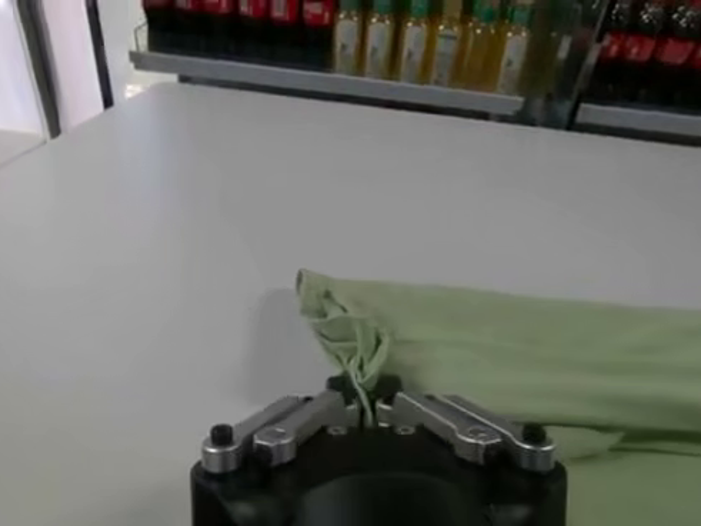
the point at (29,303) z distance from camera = 24.5 cm.
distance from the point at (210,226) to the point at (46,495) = 18.9 cm.
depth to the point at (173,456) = 19.0 cm.
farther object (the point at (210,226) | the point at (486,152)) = The point at (486,152).
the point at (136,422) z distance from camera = 19.7 cm.
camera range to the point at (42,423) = 19.2 cm.
